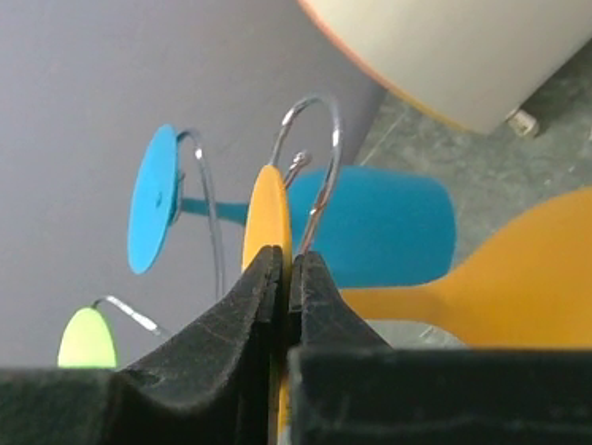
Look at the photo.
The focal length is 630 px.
Query: How much distance separates the camera from the spot at pixel (299,409)?
A: 2.0 inches
B: 1.3 inches
C: 3.1 inches
D: 4.8 inches
Result: B
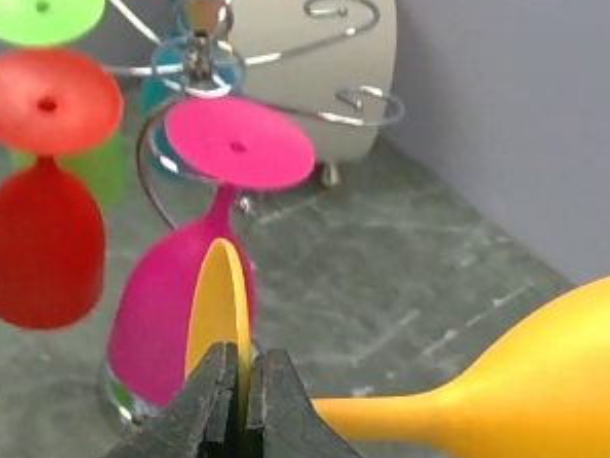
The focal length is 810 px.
Query: How much distance separates the camera from the spot at pixel (42,210)?
A: 34.1 inches
B: 64.7 inches
C: 18.0 inches
Result: C
